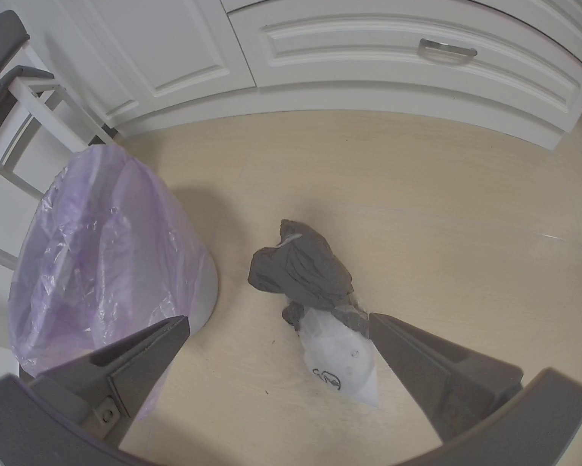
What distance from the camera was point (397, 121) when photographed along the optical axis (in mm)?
367

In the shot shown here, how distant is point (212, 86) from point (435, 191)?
55.1cm

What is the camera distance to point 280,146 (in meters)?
0.405

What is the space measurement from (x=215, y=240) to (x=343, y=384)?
296mm

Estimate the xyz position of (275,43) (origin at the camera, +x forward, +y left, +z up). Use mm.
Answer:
(285, 23, 369)

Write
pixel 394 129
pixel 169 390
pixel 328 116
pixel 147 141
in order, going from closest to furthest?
pixel 169 390
pixel 394 129
pixel 328 116
pixel 147 141

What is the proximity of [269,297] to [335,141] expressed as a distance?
32.2cm

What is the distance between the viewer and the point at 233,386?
0.781 feet

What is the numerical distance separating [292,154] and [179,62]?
382 millimetres

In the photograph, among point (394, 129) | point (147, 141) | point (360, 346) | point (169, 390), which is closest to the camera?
point (360, 346)

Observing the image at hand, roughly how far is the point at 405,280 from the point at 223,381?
0.301 m

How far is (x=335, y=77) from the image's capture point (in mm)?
331

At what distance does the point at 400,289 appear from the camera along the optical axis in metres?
0.250

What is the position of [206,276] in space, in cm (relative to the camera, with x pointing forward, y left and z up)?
(26.6, 12.1, -6.5)

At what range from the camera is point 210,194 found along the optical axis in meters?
0.393

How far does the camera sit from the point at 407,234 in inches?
10.85

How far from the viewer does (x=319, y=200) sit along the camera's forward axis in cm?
33.1

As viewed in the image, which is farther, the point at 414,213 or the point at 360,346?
the point at 414,213

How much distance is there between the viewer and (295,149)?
39.2 centimetres

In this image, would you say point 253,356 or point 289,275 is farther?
point 253,356

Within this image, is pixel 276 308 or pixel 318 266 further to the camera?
pixel 276 308

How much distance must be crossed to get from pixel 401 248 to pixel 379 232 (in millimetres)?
40

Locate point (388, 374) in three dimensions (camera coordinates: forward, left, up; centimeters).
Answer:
(20.9, -12.7, -18.1)
